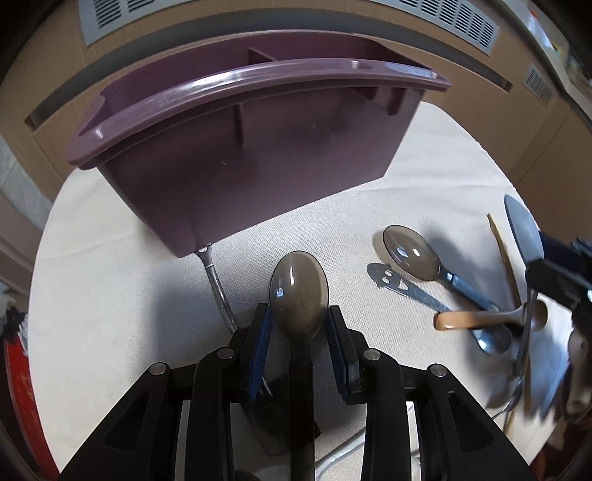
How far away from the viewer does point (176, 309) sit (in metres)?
0.121

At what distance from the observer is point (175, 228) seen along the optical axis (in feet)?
0.369

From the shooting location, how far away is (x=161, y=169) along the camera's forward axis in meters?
0.075

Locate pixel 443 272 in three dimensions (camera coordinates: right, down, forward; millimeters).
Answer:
(106, 16, 140)

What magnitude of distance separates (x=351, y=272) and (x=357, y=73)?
11.0cm

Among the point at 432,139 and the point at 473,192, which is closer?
the point at 473,192

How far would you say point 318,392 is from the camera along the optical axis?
10.5 cm

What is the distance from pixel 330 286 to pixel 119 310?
14.2 cm

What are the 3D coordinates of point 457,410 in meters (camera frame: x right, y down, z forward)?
(0.052, 0.051, 0.045)

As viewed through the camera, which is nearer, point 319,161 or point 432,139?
point 319,161

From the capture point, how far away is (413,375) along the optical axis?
6.8 cm

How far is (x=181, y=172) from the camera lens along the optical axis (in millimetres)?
83

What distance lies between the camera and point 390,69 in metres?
0.072

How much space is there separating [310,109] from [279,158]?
0.030m

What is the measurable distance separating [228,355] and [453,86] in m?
0.479

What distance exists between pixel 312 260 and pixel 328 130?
0.238 feet

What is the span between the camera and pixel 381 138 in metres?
0.127

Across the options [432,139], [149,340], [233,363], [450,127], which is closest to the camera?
[233,363]

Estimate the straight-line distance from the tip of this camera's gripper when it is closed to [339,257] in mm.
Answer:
42

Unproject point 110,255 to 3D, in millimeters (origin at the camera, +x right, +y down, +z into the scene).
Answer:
(-143, 4, 132)

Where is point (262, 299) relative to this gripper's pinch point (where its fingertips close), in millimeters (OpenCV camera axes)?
(-20, -6, -3)

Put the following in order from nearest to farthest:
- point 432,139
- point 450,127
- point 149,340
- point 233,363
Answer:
1. point 233,363
2. point 149,340
3. point 432,139
4. point 450,127

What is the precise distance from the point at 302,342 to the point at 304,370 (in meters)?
0.015

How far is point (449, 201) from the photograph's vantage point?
174 mm

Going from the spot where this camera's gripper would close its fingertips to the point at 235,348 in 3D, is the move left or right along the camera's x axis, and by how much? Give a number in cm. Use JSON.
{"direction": "left", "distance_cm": 2.4}

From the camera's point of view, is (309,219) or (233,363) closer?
(233,363)

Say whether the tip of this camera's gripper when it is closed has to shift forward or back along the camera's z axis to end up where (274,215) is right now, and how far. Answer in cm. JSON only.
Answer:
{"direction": "forward", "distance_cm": 2.3}
